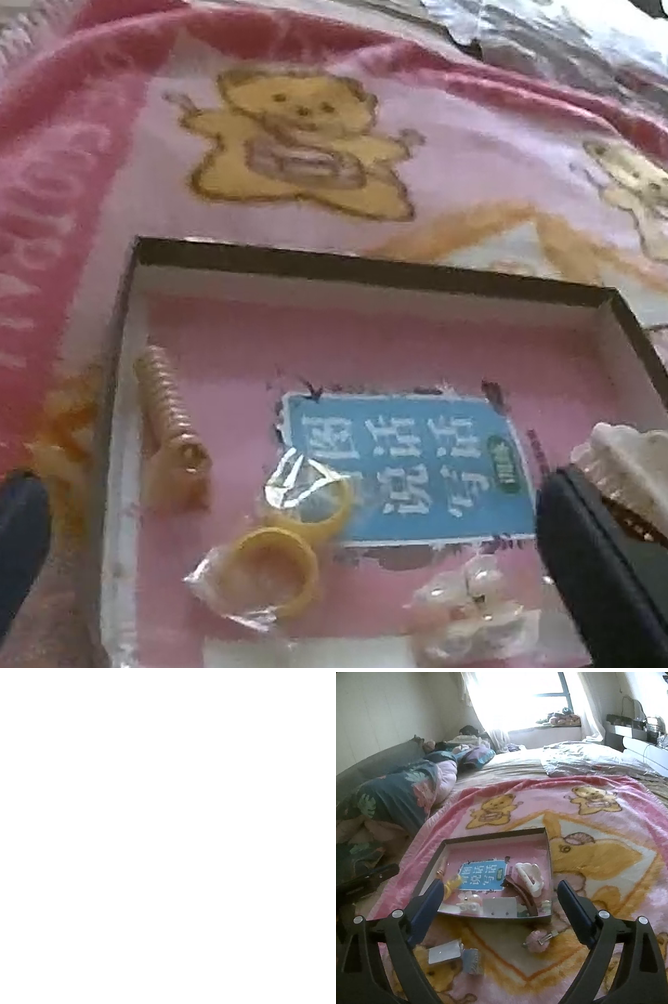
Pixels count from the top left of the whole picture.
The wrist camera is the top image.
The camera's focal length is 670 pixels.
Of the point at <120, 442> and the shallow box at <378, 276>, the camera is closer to the point at <120, 442>.
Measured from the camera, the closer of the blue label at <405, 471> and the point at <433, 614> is the point at <433, 614>.
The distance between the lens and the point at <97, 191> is 39.4 cm.
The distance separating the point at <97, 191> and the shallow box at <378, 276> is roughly 18.4 cm.
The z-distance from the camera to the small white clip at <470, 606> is 23.9 cm.
